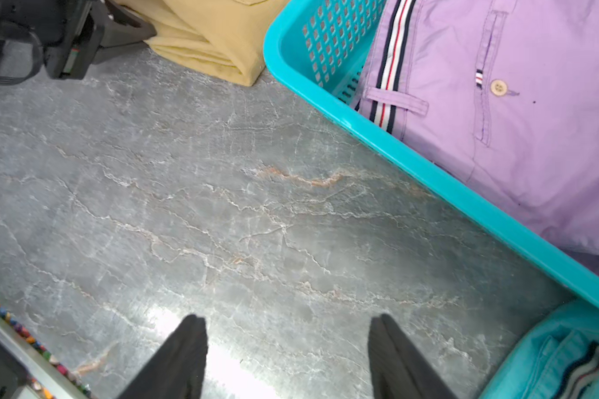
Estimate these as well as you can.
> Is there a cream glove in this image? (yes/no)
no
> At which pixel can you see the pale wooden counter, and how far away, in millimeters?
I'd need a view that shows the pale wooden counter, and this one doesn't.
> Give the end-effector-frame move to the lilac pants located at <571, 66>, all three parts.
234 mm to the right, 48 mm up and 195 mm forward, relative to the hand.
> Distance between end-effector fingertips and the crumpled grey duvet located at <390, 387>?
There isn't a crumpled grey duvet in this view.
